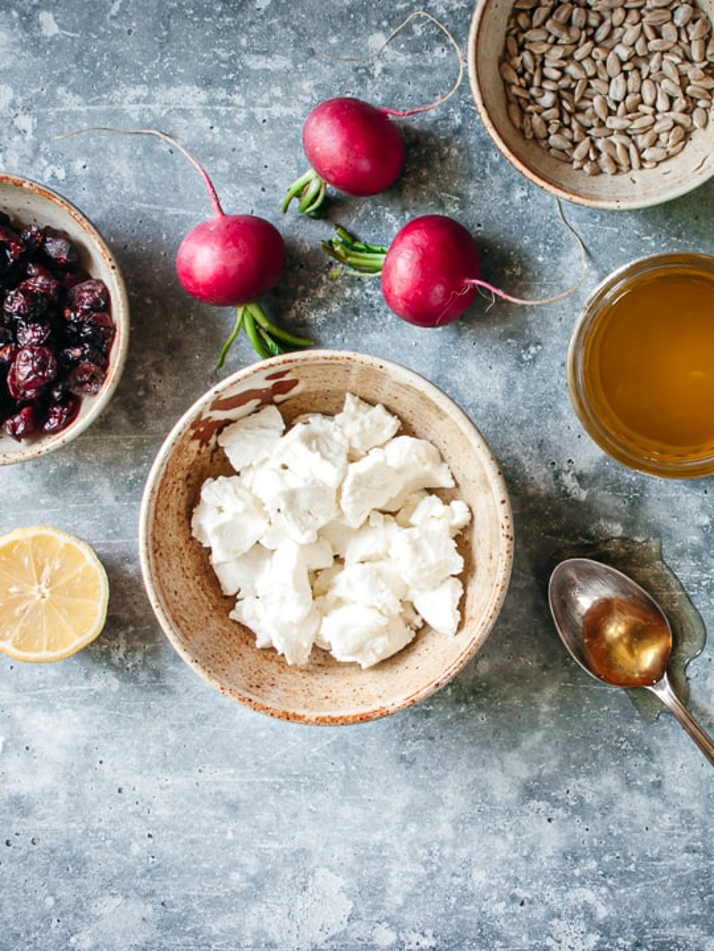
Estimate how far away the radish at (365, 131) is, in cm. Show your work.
Edge pixels: (282, 213), (457, 41)
Real span ≈ 8.8 cm
Span in the image = √((457 − 282)² + (213 − 41)²) = 245 px
Focal length ≈ 1770 px
Distance from the camera = focal length × real span / span in the image = 1770 × 8.8 / 245 = 63.6 cm
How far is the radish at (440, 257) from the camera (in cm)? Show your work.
Edge pixels: (341, 267), (580, 237)
Real span ≈ 8.6 cm
Span in the image = √((580 − 341)² + (267 − 237)²) = 241 px
Distance from the camera = focal length × real span / span in the image = 1770 × 8.6 / 241 = 63.2 cm
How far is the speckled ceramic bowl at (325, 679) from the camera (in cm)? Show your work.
Edge pixels: (137, 536), (513, 536)
Real span ≈ 13.4 cm
Span in the image = 513 − 137 = 376 px
Distance from the camera = focal length × real span / span in the image = 1770 × 13.4 / 376 = 63.1 cm
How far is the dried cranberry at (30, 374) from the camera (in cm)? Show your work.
Edge pixels: (32, 344), (32, 401)
Real span ≈ 2.0 cm
Span in the image = 401 − 344 = 57 px
Distance from the camera = focal length × real span / span in the image = 1770 × 2.0 / 57 = 62.1 cm
